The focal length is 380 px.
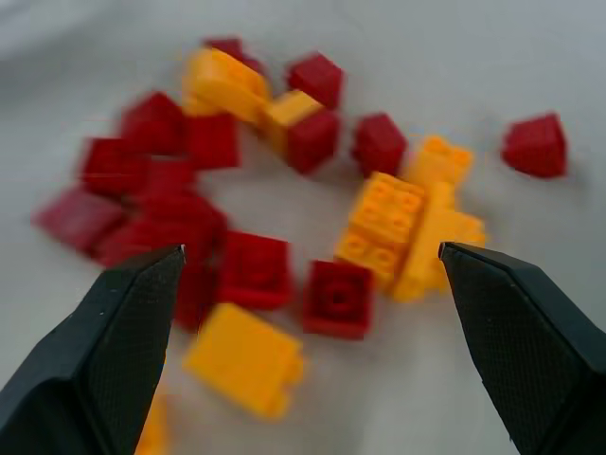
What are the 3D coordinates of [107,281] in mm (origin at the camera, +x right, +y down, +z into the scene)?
(-37, 11, 73)

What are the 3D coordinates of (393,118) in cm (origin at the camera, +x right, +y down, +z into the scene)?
(6.5, -7.4, 25.6)

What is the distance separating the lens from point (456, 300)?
0.319ft

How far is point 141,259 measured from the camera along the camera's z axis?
0.085m

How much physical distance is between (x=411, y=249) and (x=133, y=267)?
0.436 feet

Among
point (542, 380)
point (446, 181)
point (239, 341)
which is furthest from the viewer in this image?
point (446, 181)

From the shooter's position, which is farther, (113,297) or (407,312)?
(407,312)

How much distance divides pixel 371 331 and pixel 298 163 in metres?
0.105

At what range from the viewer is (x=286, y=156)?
231mm

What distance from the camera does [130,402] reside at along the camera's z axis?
69 mm

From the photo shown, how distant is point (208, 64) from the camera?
221 mm

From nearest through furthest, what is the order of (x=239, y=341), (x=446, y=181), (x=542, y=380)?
(x=542, y=380) → (x=239, y=341) → (x=446, y=181)

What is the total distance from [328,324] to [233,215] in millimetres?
88

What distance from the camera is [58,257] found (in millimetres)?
193

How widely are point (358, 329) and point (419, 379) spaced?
0.039 meters

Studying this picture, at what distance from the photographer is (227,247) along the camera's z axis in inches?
6.82

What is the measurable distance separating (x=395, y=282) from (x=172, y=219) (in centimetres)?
11.3

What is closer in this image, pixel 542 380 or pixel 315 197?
pixel 542 380

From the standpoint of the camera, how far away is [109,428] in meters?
0.062

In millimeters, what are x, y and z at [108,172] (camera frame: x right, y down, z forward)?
(-103, -29, 202)

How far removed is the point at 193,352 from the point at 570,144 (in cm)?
26.2

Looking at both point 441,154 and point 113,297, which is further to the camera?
point 441,154

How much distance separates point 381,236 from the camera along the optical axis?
6.98 inches
